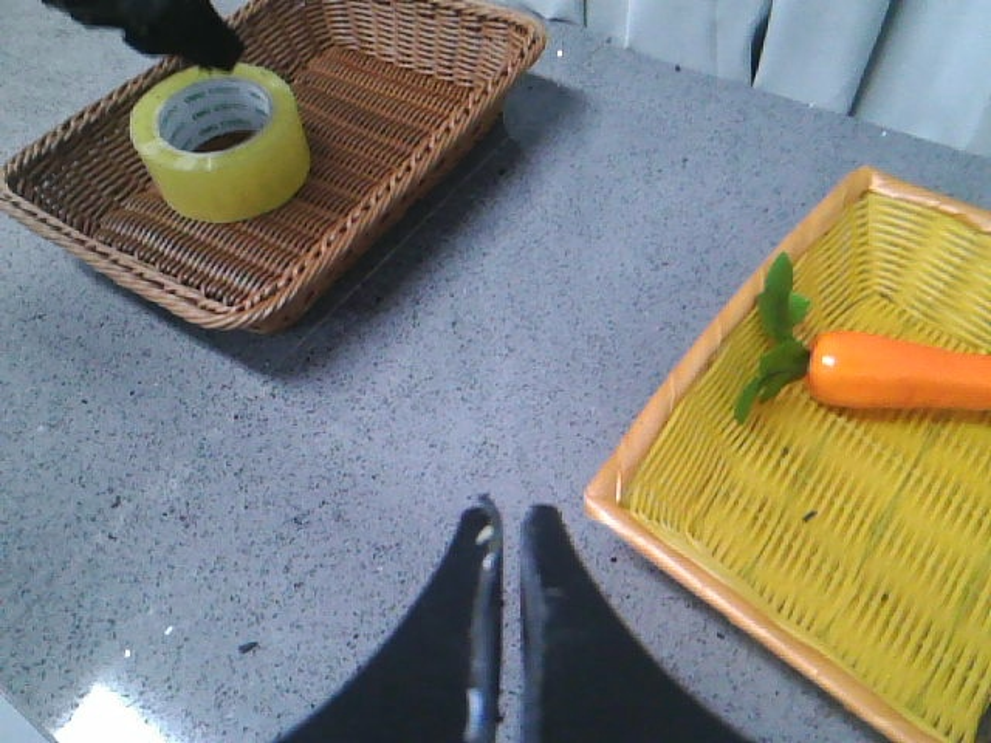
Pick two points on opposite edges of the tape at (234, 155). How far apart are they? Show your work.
Actual span ≈ 10.6 cm
Edge pixels: (146, 168), (299, 117)
Span in pixels = √((299 - 146)² + (168 - 117)²) = 161 px
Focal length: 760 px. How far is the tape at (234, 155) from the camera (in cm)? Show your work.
Depth = focal length × actual span / span in pixels = 760 × 10.6 / 161 = 50.0 cm
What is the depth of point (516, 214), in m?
0.543
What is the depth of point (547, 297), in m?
0.495
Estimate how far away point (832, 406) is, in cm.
42.2
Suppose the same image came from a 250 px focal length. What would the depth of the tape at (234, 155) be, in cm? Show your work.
Depth = focal length × actual span / span in pixels = 250 × 10.6 / 161 = 16.5 cm
